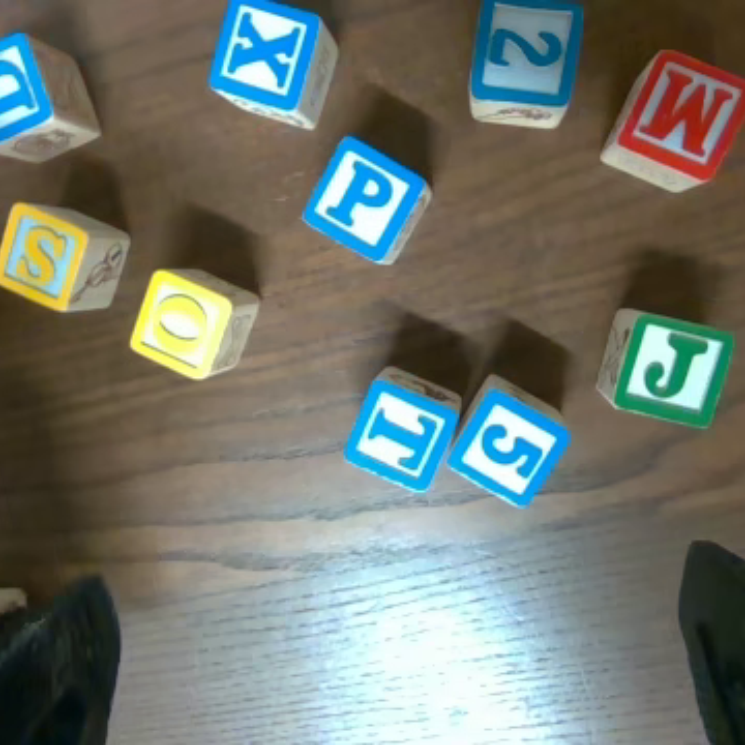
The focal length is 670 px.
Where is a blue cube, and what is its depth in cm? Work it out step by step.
Position in the image: (369, 197)
Opposite edges: (323, 176), (413, 228)
Size in pixels = sqrt((413 - 323)^2 + (228 - 176)^2) = 104 px
Real size ≈ 3.3 cm
Distance from the camera = focal length * real size / size in pixels = 670 * 3.3 / 104 = 21.3 cm
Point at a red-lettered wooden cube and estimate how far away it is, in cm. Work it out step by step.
Position in the image: (690, 102)
Opposite edges: (627, 98), (730, 147)
Size in pixels = sqrt((730 - 627)^2 + (147 - 98)^2) = 114 px
Real size ≈ 3.2 cm
Distance from the camera = focal length * real size / size in pixels = 670 * 3.2 / 114 = 18.8 cm
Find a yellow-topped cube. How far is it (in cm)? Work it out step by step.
Position in the image: (199, 311)
Opposite edges: (142, 301), (243, 345)
Size in pixels = sqrt((243 - 142)^2 + (345 - 301)^2) = 110 px
Real size ≈ 3.7 cm
Distance from the camera = focal length * real size / size in pixels = 670 * 3.7 / 110 = 22.5 cm
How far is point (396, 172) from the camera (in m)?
0.207
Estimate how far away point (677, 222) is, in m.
0.225
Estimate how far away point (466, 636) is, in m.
0.258
